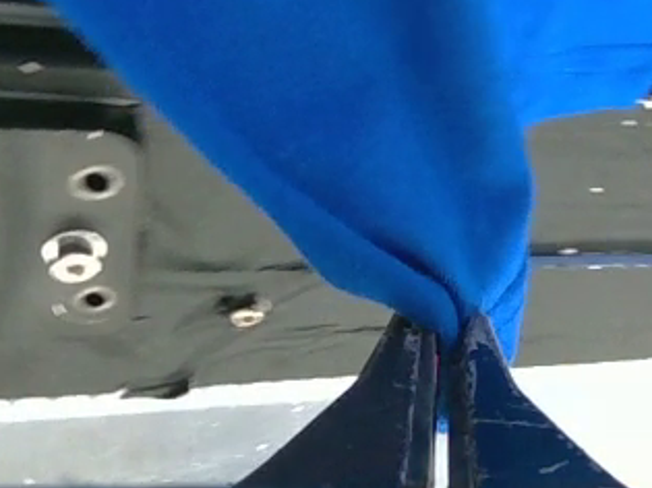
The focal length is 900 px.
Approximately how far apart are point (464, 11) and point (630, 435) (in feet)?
0.85

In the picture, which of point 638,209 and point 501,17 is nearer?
point 501,17

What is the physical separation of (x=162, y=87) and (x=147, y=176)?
0.03 m

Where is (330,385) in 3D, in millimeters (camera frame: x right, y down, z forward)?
(2, 46, 296)

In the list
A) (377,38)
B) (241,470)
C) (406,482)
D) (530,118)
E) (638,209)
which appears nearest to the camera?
(406,482)

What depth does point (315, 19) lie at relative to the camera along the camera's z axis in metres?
0.18

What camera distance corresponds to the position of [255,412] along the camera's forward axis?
0.994 feet

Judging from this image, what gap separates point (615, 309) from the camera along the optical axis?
0.29 metres

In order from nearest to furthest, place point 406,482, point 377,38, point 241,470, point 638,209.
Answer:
point 406,482 < point 377,38 < point 638,209 < point 241,470

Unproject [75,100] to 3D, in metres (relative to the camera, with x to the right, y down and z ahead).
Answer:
(-0.053, -0.031, 0.201)

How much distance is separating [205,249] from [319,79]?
0.225 ft

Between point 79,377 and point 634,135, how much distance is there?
0.17 metres

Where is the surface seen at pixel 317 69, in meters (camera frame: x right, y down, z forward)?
(-0.001, -0.036, 0.184)

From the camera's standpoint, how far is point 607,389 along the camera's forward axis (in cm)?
33.8

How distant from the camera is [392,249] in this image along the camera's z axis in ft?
0.49

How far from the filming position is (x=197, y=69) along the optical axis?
0.19 meters

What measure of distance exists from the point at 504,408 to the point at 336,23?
10.6 cm

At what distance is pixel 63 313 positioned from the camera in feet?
0.79

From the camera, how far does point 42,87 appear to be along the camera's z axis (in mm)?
198

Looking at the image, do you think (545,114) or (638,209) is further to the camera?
(638,209)

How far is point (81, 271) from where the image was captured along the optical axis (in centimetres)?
23.2

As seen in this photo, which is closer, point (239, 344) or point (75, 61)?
point (75, 61)
